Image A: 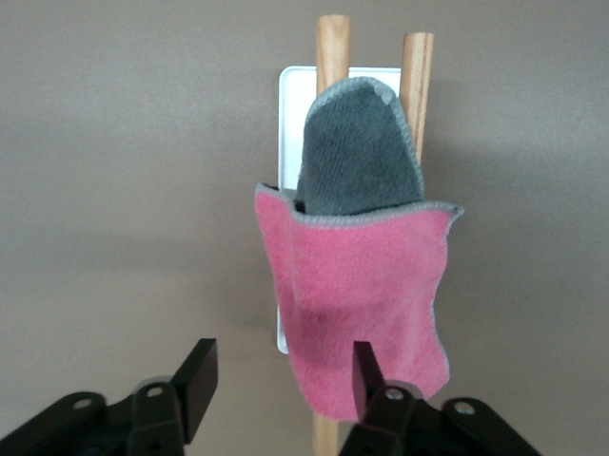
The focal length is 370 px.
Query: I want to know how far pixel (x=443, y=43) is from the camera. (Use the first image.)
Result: 27.4 cm
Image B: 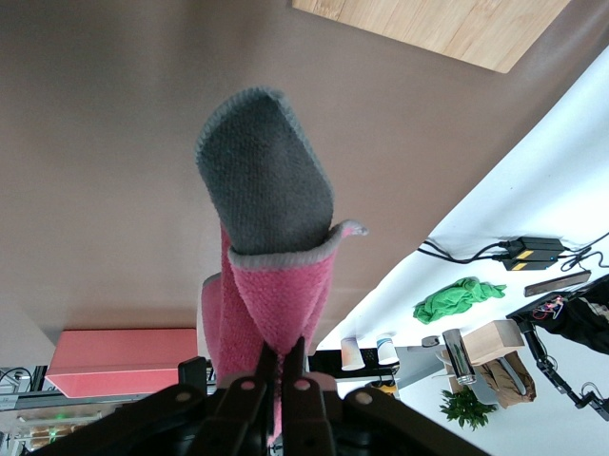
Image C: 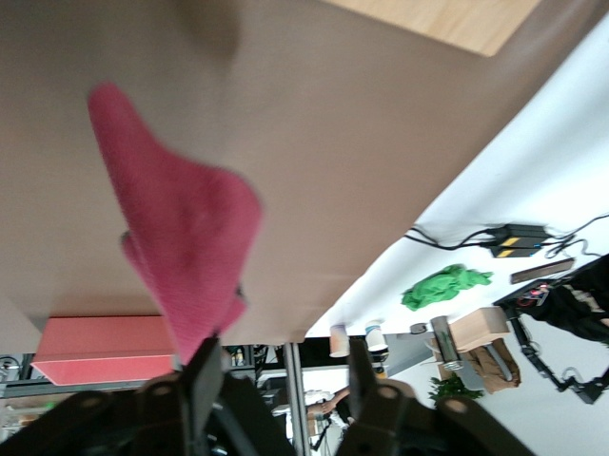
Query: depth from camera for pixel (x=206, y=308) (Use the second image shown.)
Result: 22.1 cm
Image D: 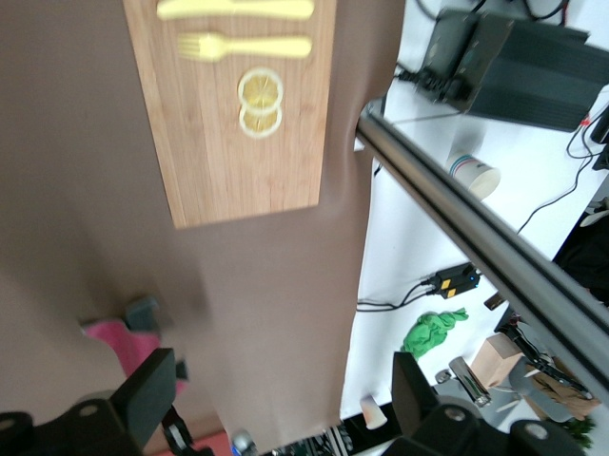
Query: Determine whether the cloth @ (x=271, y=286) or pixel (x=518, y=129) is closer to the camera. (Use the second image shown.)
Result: the cloth @ (x=271, y=286)
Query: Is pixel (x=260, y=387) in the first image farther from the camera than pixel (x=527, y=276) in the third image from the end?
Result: no
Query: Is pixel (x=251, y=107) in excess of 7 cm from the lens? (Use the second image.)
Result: yes
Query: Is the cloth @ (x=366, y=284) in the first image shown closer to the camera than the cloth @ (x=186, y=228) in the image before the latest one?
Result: yes
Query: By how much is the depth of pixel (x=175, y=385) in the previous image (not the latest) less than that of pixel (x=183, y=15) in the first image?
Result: 15.4 cm
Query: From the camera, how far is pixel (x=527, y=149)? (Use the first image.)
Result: 29.2 cm
